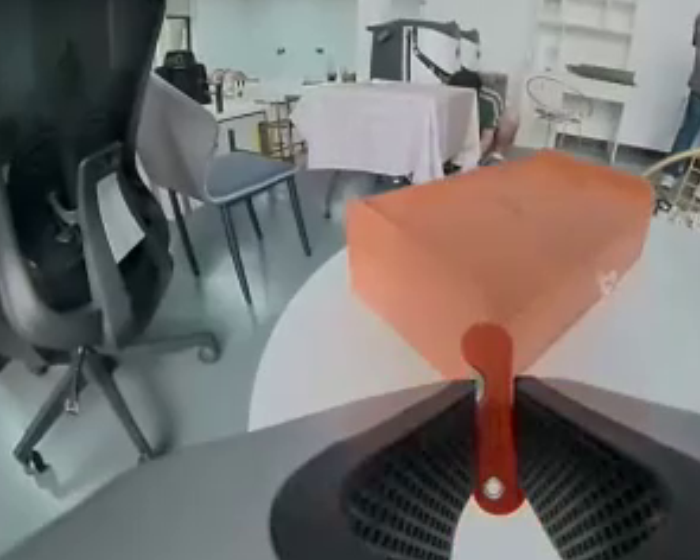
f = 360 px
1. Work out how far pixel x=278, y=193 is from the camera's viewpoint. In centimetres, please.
About 206.0 cm.
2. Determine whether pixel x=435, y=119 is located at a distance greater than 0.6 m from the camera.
yes
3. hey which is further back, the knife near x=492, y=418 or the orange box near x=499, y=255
The orange box, I'd say.
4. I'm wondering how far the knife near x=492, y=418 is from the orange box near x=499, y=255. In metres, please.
I get 0.107 m.
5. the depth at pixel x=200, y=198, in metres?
Looks like 0.968 m.
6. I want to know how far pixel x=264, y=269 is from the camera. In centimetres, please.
That's 149.8 cm.
